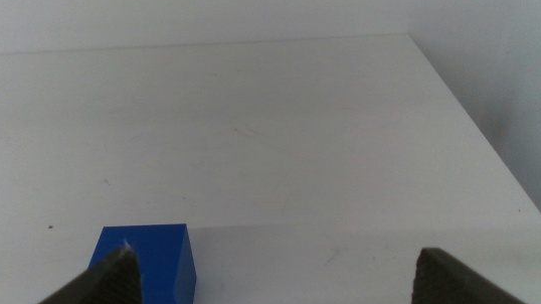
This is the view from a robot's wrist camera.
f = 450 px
I need the approach-axis distance from the fingertips to the blue cube seen at <155, 276>. No need to be exact. Tell me briefly. The blue cube seen at <155, 276>: 11 cm.
How far is the blue cube seen at <155, 276> laterally from where the fingertips are? No need to be exact. Reply in plain English. For the blue cube seen at <155, 276>: 6 cm to the left.
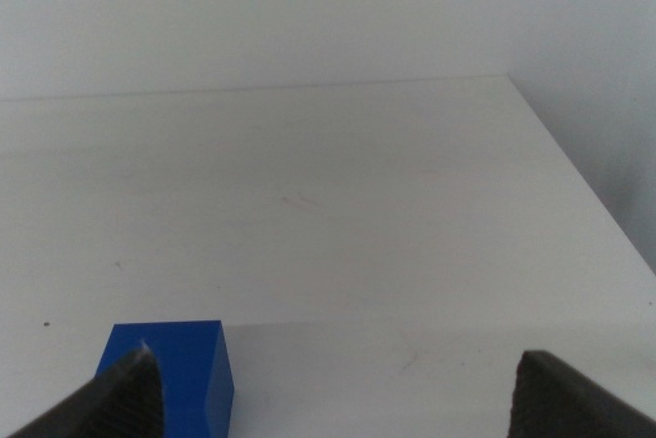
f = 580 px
I need the approach-axis distance from the fingertips to the blue cube seen at <185, 389>. No need to be exact. Tell me briefly. The blue cube seen at <185, 389>: 11 cm.
How far is the blue cube seen at <185, 389> laterally from where the fingertips are? No need to be exact. Reply in plain English. For the blue cube seen at <185, 389>: 6 cm to the left.
